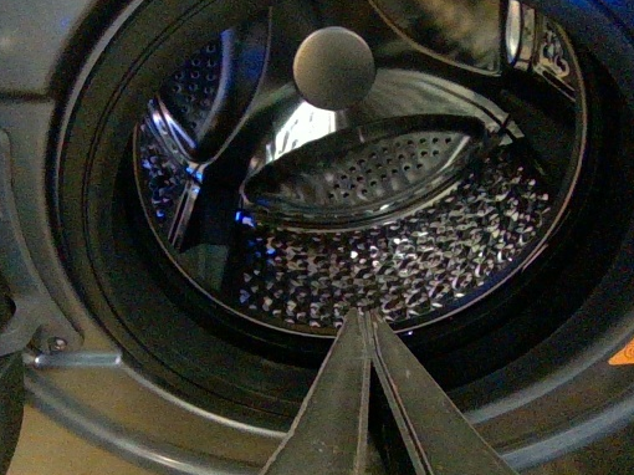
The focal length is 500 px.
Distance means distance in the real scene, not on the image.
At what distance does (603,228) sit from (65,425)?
1.347 ft

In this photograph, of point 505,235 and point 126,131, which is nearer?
point 126,131

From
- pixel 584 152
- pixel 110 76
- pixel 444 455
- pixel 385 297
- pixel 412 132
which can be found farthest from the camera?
pixel 412 132

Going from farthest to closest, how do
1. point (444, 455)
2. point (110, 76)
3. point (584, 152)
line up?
point (584, 152) → point (110, 76) → point (444, 455)

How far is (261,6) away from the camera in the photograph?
0.707ft

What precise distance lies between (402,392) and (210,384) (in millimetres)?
322

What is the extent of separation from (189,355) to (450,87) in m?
0.565

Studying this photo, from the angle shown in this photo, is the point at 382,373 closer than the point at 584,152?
Yes

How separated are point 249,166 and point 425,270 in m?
0.330

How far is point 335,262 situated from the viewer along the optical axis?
0.705 m

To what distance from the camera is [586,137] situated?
33.8 centimetres

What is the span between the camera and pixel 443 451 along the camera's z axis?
0.064 meters

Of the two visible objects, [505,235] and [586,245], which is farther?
[505,235]

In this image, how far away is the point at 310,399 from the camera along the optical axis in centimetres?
7.2

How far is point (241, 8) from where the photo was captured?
0.704 feet

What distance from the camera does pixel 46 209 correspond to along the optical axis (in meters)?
0.261

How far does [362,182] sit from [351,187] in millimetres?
19

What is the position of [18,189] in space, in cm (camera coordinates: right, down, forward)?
(-15.5, -2.5, 25.3)

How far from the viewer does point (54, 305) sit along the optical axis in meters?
0.300

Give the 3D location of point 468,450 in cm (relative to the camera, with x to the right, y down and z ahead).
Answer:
(2.0, 2.8, 6.5)

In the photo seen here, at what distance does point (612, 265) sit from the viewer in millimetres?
335

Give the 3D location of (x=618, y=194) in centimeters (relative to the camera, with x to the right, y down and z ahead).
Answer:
(19.5, -2.8, 32.1)

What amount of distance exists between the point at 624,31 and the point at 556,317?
8.58 inches
